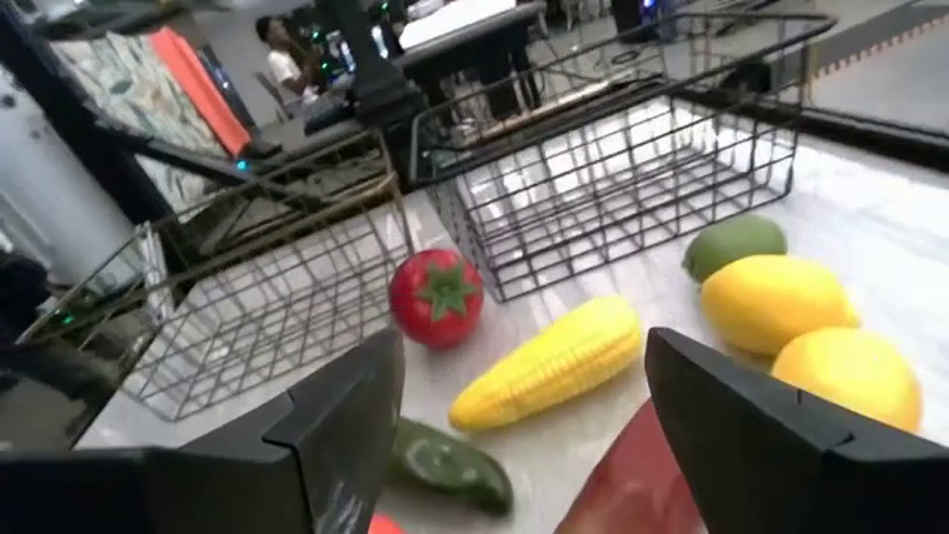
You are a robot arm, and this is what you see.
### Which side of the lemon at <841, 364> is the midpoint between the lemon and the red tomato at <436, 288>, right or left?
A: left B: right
A

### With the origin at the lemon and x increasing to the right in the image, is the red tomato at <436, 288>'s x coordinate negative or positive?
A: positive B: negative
B

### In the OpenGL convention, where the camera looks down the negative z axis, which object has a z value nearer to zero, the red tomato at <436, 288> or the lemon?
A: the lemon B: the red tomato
A

